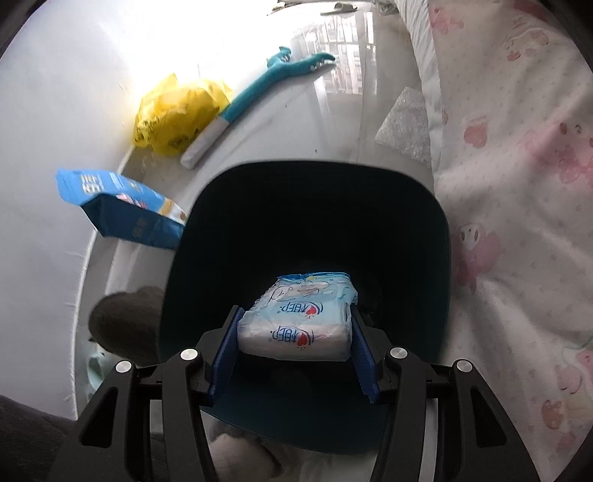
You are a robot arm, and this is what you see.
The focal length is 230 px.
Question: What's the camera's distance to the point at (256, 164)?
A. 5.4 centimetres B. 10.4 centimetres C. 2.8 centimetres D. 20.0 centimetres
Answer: D

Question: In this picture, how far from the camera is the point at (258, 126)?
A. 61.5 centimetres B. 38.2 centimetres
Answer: A

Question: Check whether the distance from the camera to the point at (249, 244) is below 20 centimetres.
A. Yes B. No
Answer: B

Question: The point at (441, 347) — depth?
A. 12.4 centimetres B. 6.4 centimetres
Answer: A

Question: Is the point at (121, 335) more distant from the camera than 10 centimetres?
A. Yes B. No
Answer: A

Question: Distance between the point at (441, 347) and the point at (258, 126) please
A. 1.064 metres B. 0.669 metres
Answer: B

